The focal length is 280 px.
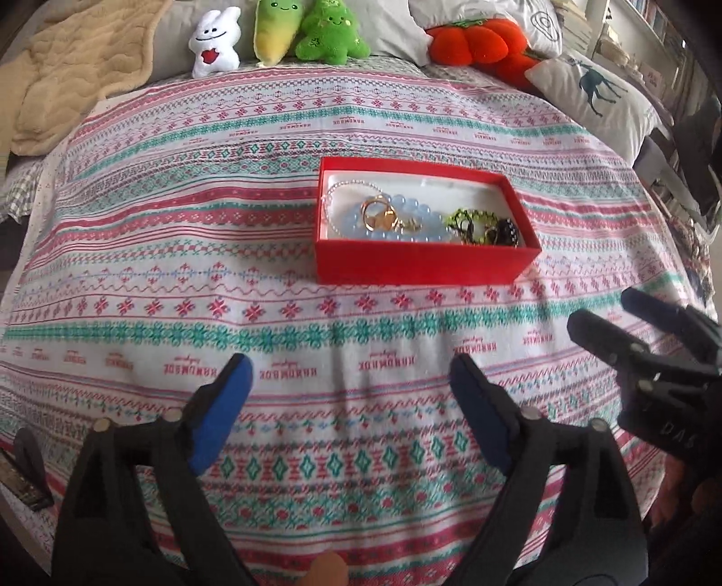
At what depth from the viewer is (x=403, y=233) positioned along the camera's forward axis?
20.0 cm

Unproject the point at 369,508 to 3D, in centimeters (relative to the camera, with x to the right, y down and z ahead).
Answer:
(1.3, 13.8, 13.0)

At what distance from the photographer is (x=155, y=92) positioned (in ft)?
1.02

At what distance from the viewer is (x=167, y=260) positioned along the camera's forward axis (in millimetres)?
199

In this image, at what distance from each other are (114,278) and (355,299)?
21.4 centimetres

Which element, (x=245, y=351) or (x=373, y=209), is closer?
(x=245, y=351)

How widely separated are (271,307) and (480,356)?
0.17 metres

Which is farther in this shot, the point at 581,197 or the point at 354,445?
the point at 581,197

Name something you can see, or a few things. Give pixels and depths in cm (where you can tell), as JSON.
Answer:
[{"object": "green bead bracelet", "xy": [467, 221]}, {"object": "blue bead bracelet", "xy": [406, 221]}, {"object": "pearl strand", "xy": [334, 189]}, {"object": "red box", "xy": [420, 266], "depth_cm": 20.0}]

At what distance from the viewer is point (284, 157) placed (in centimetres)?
27.1

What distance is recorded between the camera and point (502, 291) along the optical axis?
22.7 cm

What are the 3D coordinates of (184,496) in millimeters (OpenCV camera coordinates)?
(-37, 47, 40)

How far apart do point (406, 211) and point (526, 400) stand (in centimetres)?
18.1

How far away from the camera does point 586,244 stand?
0.873ft

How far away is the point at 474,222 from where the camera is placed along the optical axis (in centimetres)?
21.8

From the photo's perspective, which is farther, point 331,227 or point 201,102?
point 201,102

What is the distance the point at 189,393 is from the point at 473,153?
420 millimetres

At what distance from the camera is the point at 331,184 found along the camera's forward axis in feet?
0.72
